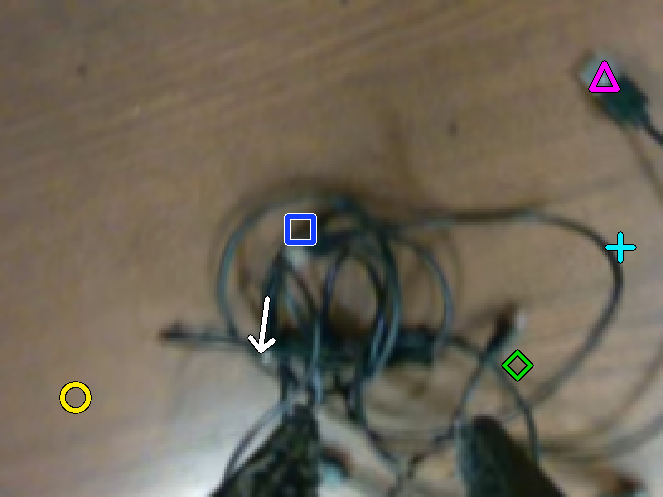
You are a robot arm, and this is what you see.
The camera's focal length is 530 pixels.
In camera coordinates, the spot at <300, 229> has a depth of 25.7 centimetres.
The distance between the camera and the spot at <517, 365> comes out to 24.1 centimetres.
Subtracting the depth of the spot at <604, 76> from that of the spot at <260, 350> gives 6.9 centimetres.
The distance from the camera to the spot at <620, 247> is 21.8 centimetres.
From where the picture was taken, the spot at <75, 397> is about 31.3 centimetres away.
